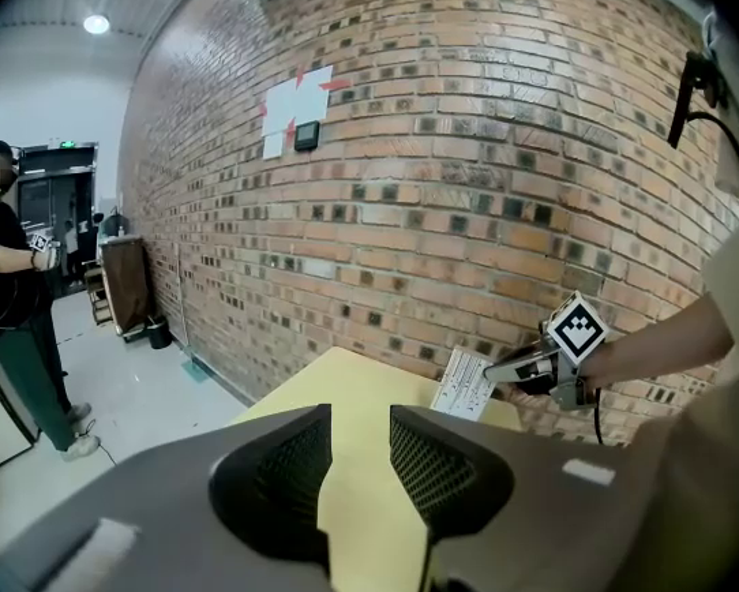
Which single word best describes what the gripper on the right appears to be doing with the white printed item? Holding
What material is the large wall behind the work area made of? Brick
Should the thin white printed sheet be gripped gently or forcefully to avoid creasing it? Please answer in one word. Gently
what is distance of the card at (466, 385) to the camera 0.329 m
Give me the range from the camera to the surface at (299, 322). 0.749 m
Distance from the surface at (533, 356) to the card at (466, 385)? 0.126 m
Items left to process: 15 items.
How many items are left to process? 15 items
